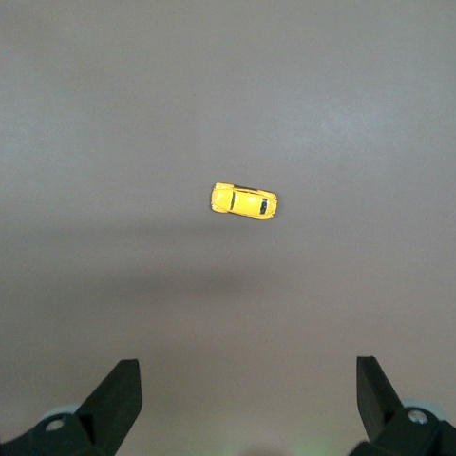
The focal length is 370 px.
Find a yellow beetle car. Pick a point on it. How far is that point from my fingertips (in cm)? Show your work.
Where the fingertips would meet: at (249, 363), depth ≈ 16.4 cm
Yellow beetle car: at (247, 201), depth ≈ 57.4 cm
Forward = object depth - fingertip depth = 57.4 - 16.4 = 41.0 cm
Right of the fingertips ≈ -3.1 cm
Down from the fingertips ≈ -10.3 cm
Total distance = √(forward² + right² + down²) = √(41.0² + (-3.1)² + (-10.3)²) = 42.4 cm
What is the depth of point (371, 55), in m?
0.577
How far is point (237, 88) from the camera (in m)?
0.589
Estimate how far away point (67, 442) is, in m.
0.097
